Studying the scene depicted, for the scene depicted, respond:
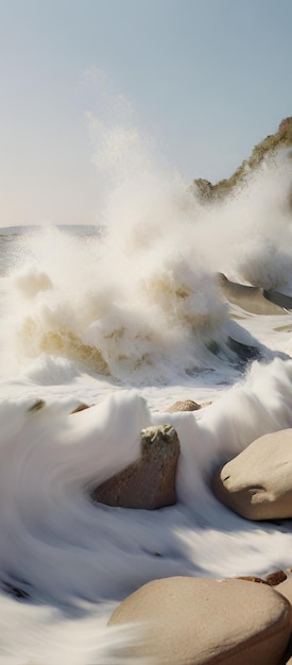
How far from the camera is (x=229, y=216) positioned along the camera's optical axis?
25.3m

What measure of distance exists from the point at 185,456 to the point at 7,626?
1.24 m

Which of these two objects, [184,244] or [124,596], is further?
[184,244]

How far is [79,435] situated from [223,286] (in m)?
15.7

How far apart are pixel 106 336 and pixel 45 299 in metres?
1.19

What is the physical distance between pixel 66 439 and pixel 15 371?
775cm

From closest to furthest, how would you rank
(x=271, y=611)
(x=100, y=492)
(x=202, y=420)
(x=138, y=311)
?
(x=271, y=611)
(x=100, y=492)
(x=202, y=420)
(x=138, y=311)

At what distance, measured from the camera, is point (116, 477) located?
7.73 feet

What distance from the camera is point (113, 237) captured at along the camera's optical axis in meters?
14.6

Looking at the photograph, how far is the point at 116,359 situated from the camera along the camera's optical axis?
10.5m

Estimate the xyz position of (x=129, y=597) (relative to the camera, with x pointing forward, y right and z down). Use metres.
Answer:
(1.83, -0.04, 0.69)

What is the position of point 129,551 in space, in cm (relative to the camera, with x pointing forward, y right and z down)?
(212, -5, 66)

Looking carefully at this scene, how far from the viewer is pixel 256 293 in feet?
57.2

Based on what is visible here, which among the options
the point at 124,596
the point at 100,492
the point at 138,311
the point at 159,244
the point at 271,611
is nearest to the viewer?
the point at 271,611

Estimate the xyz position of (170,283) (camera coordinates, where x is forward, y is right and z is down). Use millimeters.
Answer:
(11898, 412, -833)

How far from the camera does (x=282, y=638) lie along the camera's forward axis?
5.37 ft

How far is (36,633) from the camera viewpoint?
159cm

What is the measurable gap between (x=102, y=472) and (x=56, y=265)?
1016cm

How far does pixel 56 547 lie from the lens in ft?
6.56

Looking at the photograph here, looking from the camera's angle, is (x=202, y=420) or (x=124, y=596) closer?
(x=124, y=596)

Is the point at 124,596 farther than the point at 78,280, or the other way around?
the point at 78,280

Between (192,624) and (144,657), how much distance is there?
0.14 meters

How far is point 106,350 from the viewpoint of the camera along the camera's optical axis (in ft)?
34.5
